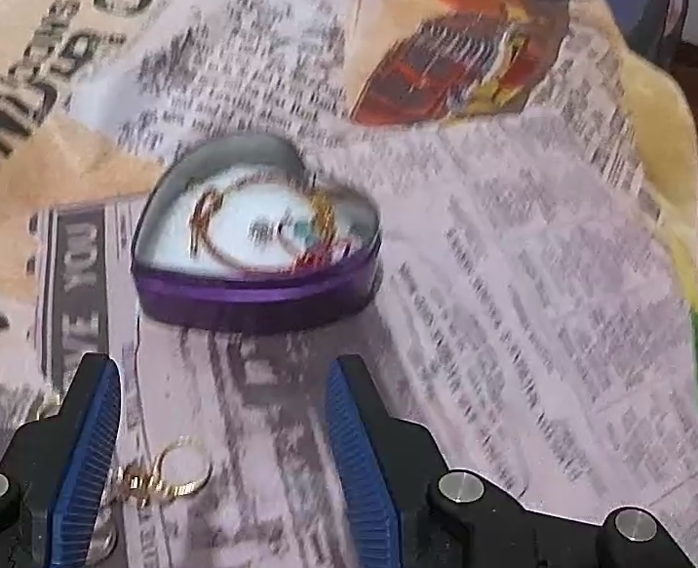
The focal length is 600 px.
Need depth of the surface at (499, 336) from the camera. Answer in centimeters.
24.8 cm
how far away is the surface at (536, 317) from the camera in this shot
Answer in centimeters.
25.6 cm
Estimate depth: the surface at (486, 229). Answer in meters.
0.284 m
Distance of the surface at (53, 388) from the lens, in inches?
8.2 in
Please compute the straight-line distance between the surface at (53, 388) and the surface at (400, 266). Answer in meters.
0.155 m
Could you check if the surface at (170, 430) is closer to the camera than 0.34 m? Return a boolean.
true
